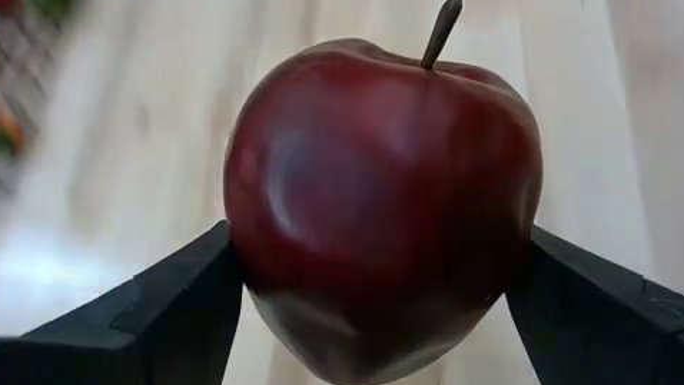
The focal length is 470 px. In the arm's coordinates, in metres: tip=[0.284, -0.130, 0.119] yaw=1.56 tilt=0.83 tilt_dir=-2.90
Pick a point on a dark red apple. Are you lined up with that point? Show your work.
Dark red apple: at (384, 203)
Spot straight below the gripper: (374, 239)
Gap right in the image ≈ 0.008 m
Gap up in the image ≈ -0.004 m
Image right, in the arm's axes = (cos(yaw), sin(yaw)) = (cos(1.56), sin(1.56)) = (0.011, 1.000)
Image up, in the arm's axes = (-sin(yaw), cos(yaw)) = (-1.000, 0.011)
Move = gap right × image right + gap up × image up = 0.008 × (0.011, 1.000) + (-0.004) × (-1.000, 0.011) = (0.004, 0.008) m
Goal = tip + move = (0.284, -0.130) + (0.004, 0.008) = (0.288, -0.122) m
Length of the move = √(0.004² + 0.008²) = 0.009 m
Lined up (within 0.02 m)? 0.009 < 0.02, so yes
